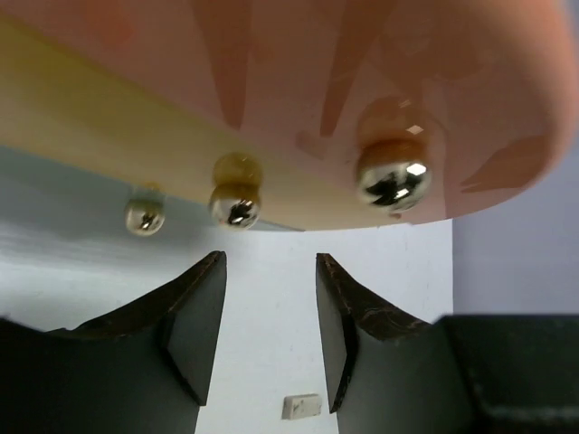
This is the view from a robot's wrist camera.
For the grey block @ (301, 406), what's the left/right correction for the gripper? In inches, please. Count right as positive.
1.0
How far in the gripper's pointing direction does the drawer knobs @ (237, 203) lie beyond the fingertips? In inches, please.
0.7
Side offset from my fingertips to the drawer knobs @ (237, 203)? In inches, please. Use signs: + is right.
-0.5
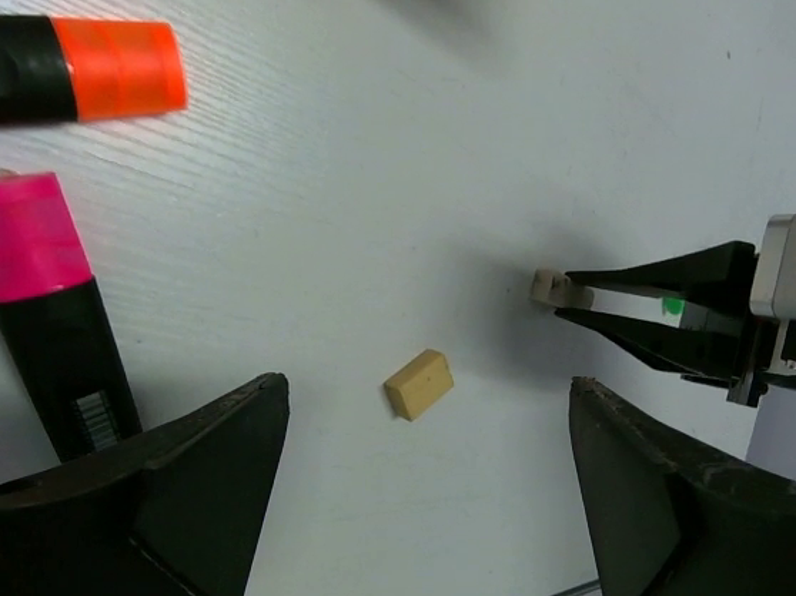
For the orange-capped marker @ (114, 70), what's the left/right correction for the gripper? In inches, please. Count right as positive.
-3.6
How far in the gripper's pointing direction does the orange-capped marker @ (114, 70) lie beyond the fingertips? In inches, please.
3.1
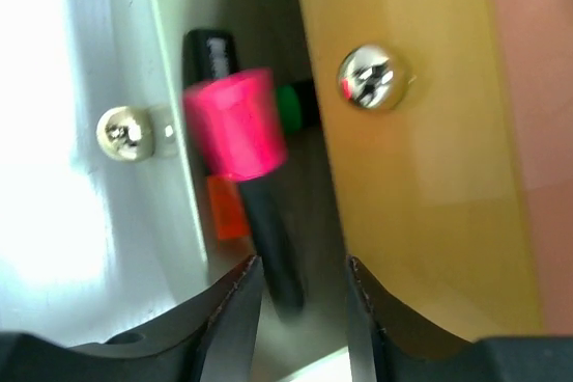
For the pink-capped marker @ (231, 130), what's the left/right correction for the gripper? In inches, please. Positive means right.
-1.0
How far in the gripper's pointing direction does the pink-capped marker @ (231, 130) lie beyond the fingertips? In inches, please.
1.3
